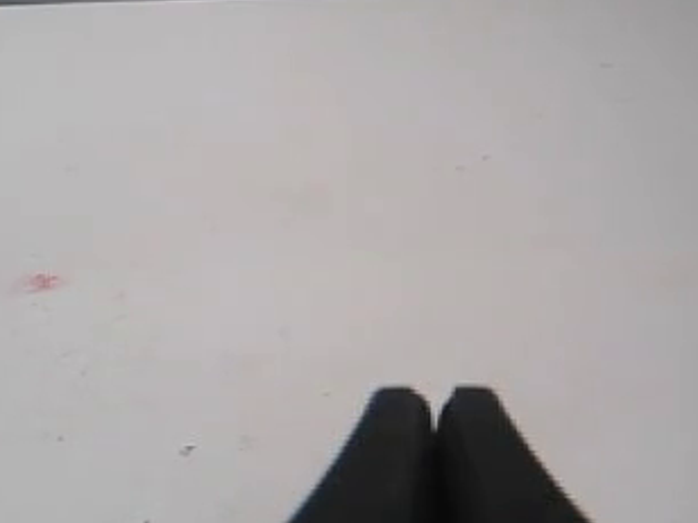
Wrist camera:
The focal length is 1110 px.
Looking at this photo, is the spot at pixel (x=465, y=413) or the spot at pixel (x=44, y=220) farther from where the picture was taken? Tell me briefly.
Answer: The spot at pixel (x=44, y=220), I'd say.
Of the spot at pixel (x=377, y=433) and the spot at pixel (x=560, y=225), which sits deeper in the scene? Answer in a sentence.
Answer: The spot at pixel (x=560, y=225) is more distant.
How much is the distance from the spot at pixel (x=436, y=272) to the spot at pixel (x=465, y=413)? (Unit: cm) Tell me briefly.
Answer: Best guess: 33.8 cm.
